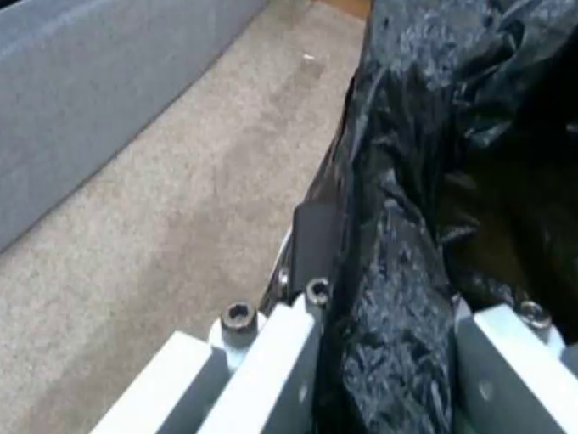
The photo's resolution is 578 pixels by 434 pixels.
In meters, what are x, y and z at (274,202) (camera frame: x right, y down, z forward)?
(-0.019, -0.016, 0.584)

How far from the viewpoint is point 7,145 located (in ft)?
1.461

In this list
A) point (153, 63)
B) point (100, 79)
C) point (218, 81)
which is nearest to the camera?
point (100, 79)

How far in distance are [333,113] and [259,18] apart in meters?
0.261

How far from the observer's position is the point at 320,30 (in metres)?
0.867

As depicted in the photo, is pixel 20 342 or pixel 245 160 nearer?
pixel 20 342

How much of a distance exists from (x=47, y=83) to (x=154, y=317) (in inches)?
8.83

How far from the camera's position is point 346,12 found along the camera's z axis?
0.927m

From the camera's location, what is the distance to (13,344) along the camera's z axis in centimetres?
43.8

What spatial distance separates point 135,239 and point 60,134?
0.410 ft

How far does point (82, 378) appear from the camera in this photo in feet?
1.405

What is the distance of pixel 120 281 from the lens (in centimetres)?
49.0

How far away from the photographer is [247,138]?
25.50 inches

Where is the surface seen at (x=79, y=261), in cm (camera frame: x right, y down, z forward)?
(-24.2, 3.8, 49.8)

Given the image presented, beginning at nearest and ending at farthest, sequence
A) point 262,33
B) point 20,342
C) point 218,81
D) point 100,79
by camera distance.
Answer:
point 20,342 < point 100,79 < point 218,81 < point 262,33

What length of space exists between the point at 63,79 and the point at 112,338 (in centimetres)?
22.5

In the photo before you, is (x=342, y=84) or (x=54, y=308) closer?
(x=54, y=308)

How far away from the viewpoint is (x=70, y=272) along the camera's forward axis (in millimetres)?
490

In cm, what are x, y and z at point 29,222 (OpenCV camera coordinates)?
(-30.3, 0.4, 50.2)

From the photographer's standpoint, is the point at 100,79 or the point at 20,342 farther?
the point at 100,79

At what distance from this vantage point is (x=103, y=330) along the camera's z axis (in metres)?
0.457

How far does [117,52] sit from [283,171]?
25.0 centimetres

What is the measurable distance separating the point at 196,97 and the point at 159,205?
19.0cm
